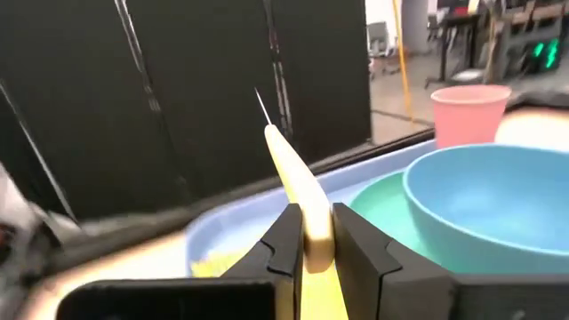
Estimate how far from the lens the knife at column 293, row 174 is. Use cm.
12.2

Estimate how far from the lens the spot at pixel column 264, row 238 is. Use cm.
7.7

Estimate how far from the lens the spot at pixel column 83, row 51 is. Use cm.
174.7

Estimate how far from the lens the spot at pixel column 500, row 27 is. Use cm.
368.0

Estimate how far from the lens the spot at pixel column 535, row 73 is. Use cm.
371.8

